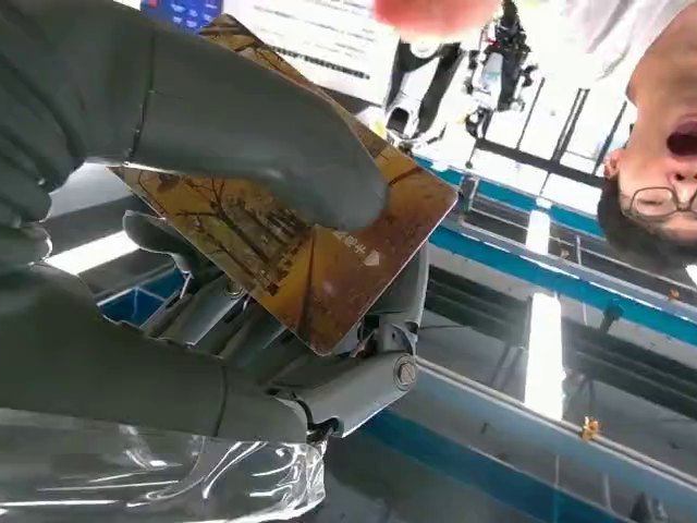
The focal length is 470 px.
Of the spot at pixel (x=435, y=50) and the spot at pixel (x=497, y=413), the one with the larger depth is the spot at pixel (x=497, y=413).
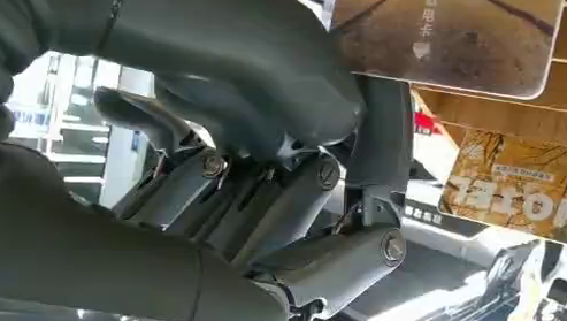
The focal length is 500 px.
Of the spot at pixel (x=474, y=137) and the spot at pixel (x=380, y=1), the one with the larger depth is the spot at pixel (x=474, y=137).
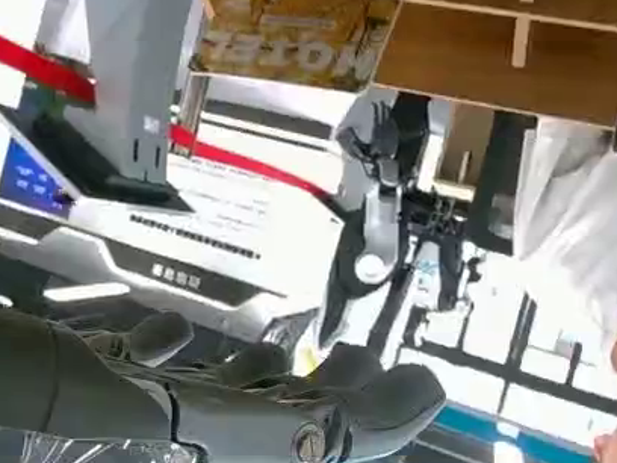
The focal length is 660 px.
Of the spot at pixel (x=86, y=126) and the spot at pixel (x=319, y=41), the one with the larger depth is the spot at pixel (x=86, y=126).
